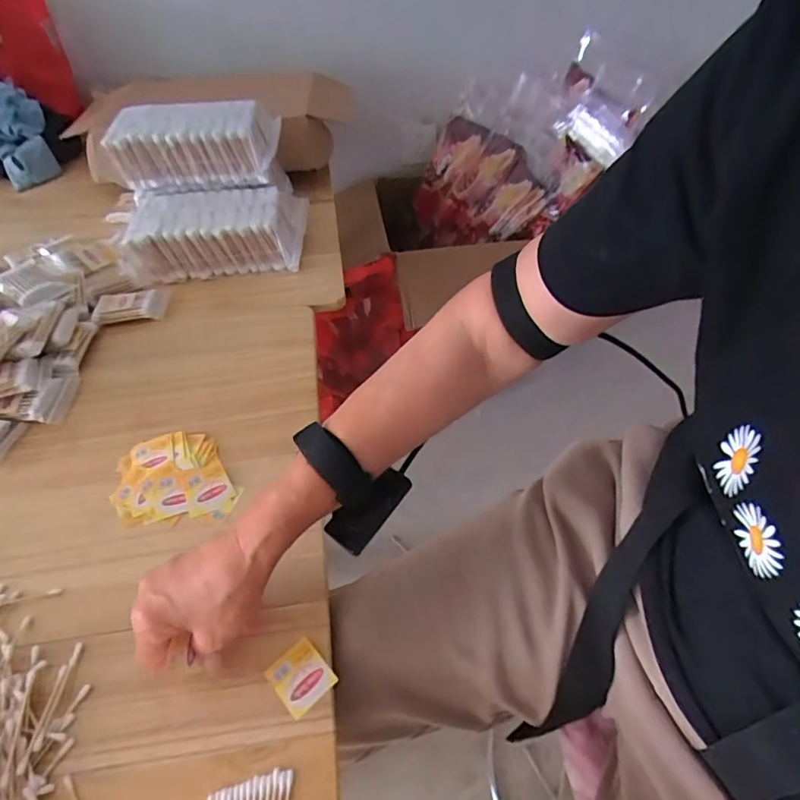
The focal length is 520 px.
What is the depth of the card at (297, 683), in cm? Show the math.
Opposite edges: (279, 698), (324, 657)
Physical size ≈ 4.6 cm
Size in the image = √((324 − 279)² + (698 − 657)²) = 61 px
Depth = focal length × physical size / size in the image = 520 × 4.6 / 61 = 39.2 cm
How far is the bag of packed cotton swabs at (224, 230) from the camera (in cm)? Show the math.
Opposite edges: (118, 243), (306, 228)
Physical size ≈ 26.8 cm
Size in the image = √((306 − 118)² + (243 − 228)²) = 189 px
Depth = focal length × physical size / size in the image = 520 × 26.8 / 189 = 73.7 cm
